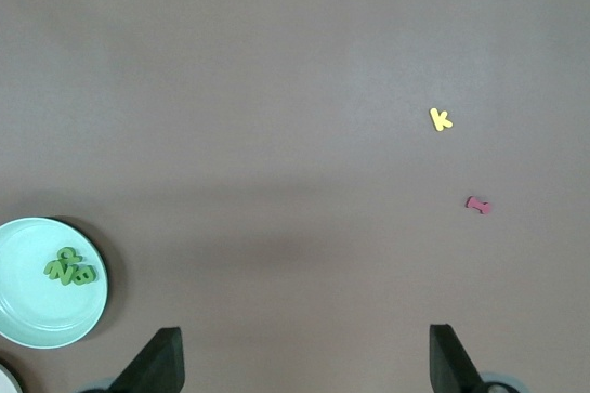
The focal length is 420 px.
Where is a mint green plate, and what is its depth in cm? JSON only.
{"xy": [42, 313], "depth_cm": 63.3}
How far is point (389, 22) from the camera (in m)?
0.580
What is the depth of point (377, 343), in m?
0.637
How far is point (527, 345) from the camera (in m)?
0.632
